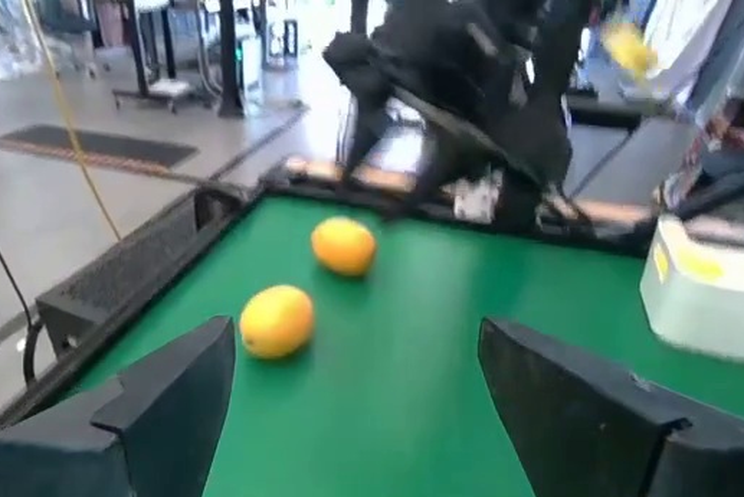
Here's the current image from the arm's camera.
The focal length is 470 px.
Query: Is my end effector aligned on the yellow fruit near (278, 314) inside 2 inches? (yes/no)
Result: no
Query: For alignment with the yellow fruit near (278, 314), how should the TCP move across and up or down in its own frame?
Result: Left by 44 millimetres, down by 123 millimetres.
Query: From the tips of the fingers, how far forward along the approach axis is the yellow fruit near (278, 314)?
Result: 268 millimetres.
